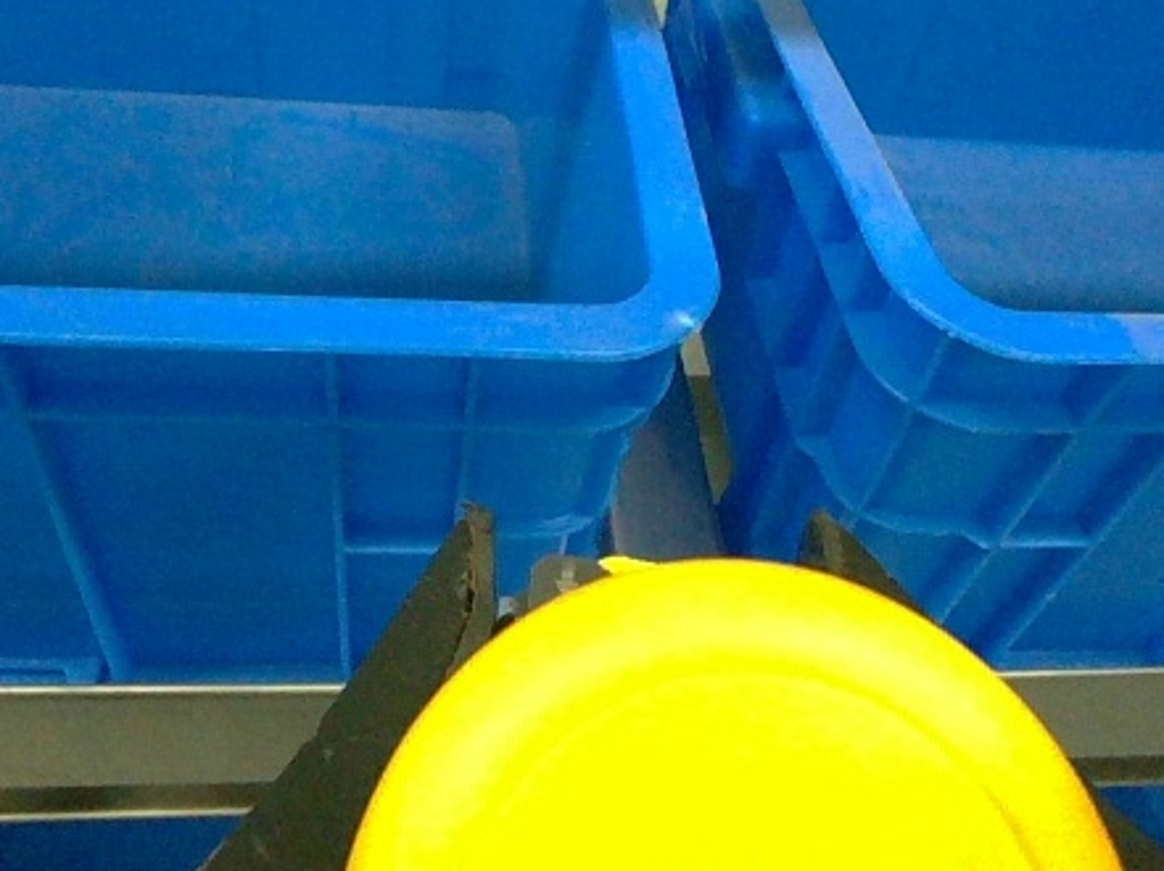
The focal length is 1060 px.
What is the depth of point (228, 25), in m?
0.494
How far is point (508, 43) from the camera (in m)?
0.502
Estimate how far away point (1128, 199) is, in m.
0.565
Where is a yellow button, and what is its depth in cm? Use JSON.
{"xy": [740, 769], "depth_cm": 6.7}
